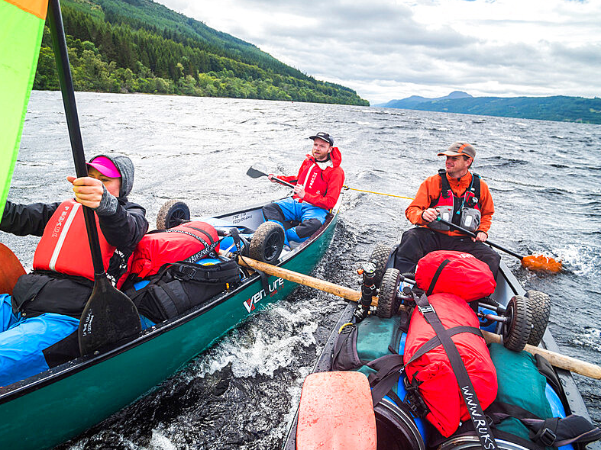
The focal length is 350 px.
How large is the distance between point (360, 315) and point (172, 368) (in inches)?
81.4

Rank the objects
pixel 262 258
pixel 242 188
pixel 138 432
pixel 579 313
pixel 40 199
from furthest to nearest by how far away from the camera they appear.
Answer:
pixel 242 188, pixel 40 199, pixel 579 313, pixel 262 258, pixel 138 432

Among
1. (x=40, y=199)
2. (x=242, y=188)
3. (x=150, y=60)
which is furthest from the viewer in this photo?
(x=150, y=60)

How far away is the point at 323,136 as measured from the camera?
6.78 meters

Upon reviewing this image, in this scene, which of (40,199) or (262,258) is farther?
(40,199)

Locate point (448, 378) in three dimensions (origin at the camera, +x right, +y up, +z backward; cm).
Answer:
(90, -95, -224)

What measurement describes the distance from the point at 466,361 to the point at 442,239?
262cm

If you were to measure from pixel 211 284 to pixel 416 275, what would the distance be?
214 centimetres

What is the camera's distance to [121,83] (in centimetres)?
5340

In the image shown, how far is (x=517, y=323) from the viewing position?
2.93m

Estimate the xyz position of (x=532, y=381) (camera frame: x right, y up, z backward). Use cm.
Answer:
(163, -111, -262)

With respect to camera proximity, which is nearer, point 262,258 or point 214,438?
point 214,438

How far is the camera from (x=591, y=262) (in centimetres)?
835

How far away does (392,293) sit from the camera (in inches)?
129

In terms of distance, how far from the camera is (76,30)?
48539mm

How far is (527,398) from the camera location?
96.7 inches

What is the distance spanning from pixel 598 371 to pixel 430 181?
8.71 ft

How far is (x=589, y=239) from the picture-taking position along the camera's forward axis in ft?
31.9

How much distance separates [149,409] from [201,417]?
53 cm

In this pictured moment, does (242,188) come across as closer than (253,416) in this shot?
No

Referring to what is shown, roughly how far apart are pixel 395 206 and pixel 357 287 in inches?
224

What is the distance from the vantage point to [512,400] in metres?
2.44

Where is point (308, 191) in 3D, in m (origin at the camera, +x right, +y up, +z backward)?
(0.13, 0.69, -6.97)
